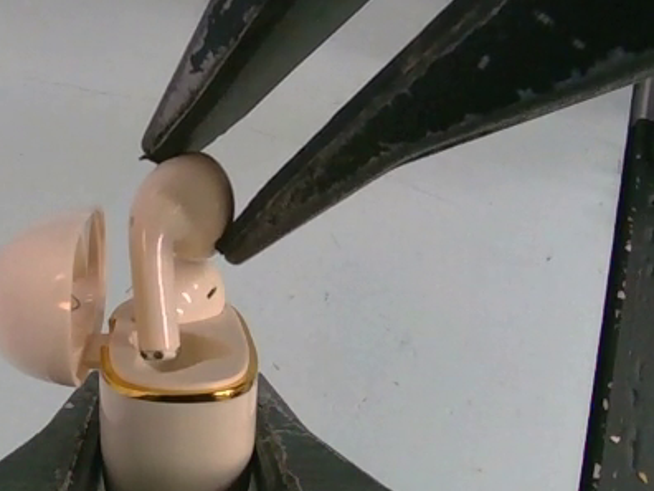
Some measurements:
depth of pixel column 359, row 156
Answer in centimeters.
8.8
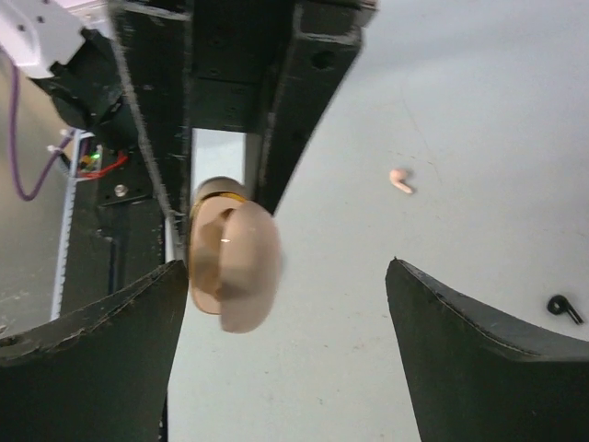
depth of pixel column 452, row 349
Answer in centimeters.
9.2
